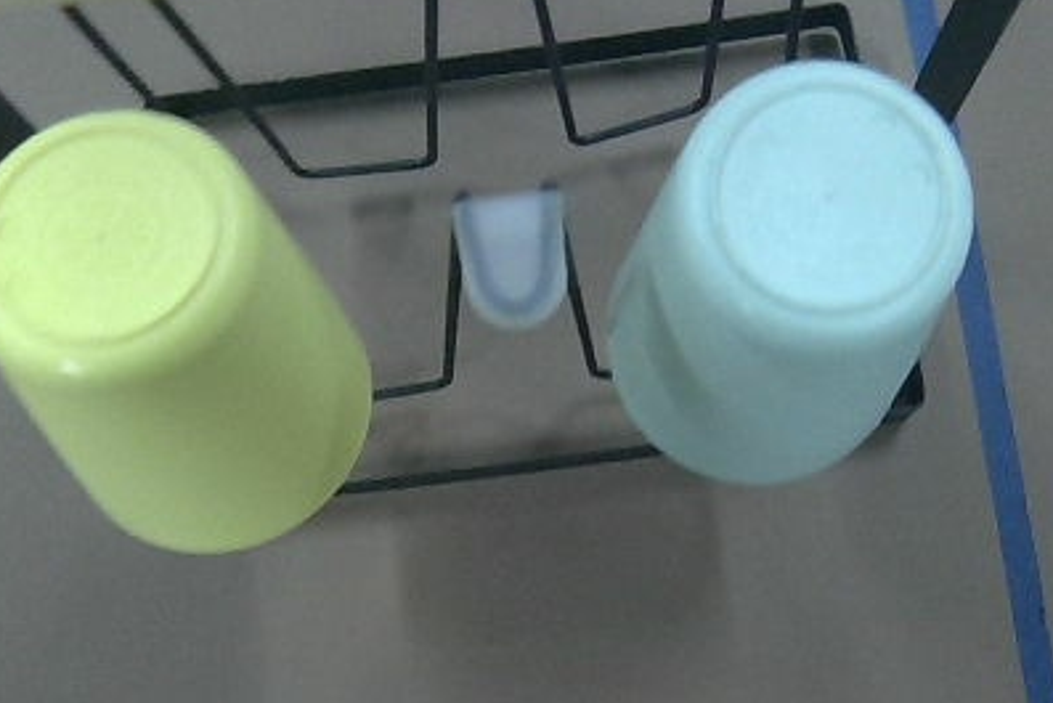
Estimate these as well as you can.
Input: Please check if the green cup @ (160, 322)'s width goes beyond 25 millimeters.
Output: Yes
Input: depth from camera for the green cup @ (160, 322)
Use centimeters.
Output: Approximately 21.5 centimeters.
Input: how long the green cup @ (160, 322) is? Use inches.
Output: Maybe 3.6 inches.
